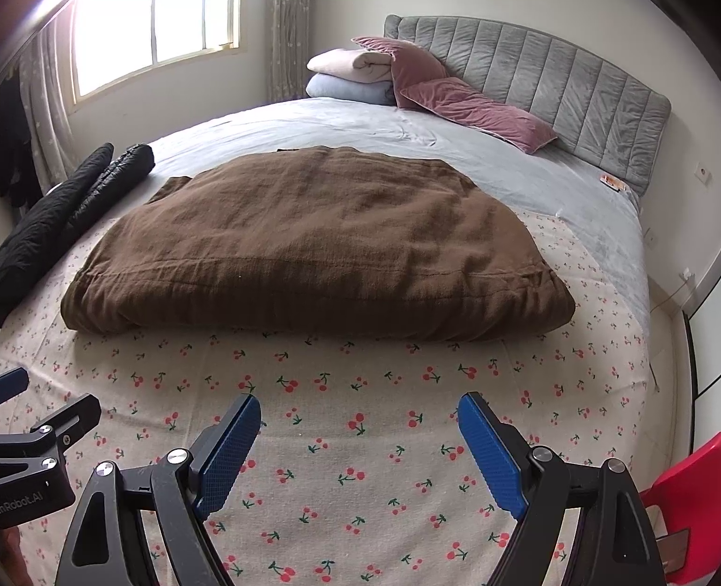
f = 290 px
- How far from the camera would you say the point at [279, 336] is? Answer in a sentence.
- Its depth is about 25.3 centimeters.
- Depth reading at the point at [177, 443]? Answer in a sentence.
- I'd estimate 17.1 centimeters.
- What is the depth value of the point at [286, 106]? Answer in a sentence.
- Its depth is about 112.2 centimeters.
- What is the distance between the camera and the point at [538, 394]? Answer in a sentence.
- That's 22.3 centimeters.
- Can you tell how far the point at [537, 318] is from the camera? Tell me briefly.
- 22.7 centimeters, roughly.
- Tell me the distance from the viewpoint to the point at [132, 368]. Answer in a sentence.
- It's about 21.2 centimeters away.
